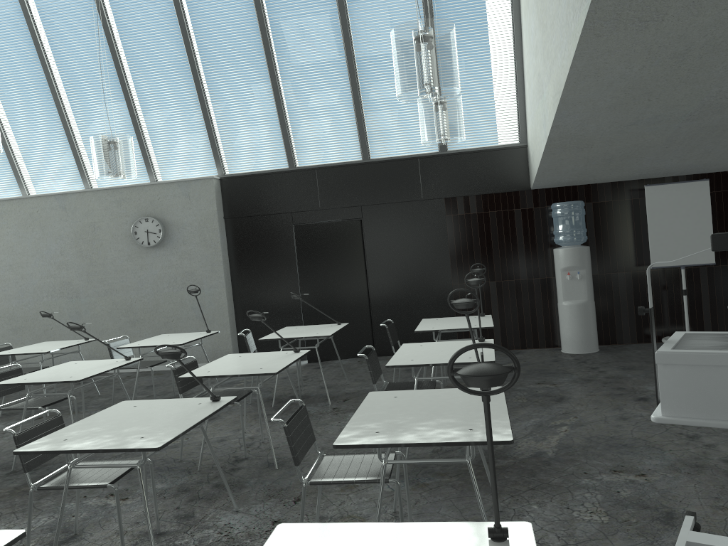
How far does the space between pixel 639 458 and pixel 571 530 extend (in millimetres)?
1110

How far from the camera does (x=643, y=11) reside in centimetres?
363

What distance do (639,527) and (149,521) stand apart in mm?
2268

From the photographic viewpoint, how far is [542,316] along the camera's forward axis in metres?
7.84

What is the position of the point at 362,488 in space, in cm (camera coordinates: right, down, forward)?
(-1, 129, 377)

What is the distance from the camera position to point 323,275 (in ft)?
26.8

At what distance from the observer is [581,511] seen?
3220 millimetres

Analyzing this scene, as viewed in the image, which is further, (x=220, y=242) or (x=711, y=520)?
(x=220, y=242)

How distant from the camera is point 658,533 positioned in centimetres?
293

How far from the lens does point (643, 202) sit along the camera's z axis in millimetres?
7559

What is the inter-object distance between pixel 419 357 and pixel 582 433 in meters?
1.30

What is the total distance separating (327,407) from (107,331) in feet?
14.1

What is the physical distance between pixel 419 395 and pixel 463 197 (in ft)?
16.7

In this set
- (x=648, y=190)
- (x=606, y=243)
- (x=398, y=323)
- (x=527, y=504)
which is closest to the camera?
(x=527, y=504)

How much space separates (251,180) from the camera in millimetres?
8395

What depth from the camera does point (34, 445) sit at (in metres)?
2.84

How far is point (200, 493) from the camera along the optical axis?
3897mm

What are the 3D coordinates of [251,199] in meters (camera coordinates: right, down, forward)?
(-1.50, -0.98, 8.40)

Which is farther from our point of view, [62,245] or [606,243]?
[62,245]

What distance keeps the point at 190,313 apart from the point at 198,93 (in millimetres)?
2866

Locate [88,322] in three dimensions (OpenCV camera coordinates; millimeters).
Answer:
(-3803, 682, 8704)

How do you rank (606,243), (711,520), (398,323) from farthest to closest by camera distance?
(398,323) > (606,243) > (711,520)

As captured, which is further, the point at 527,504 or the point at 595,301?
the point at 595,301
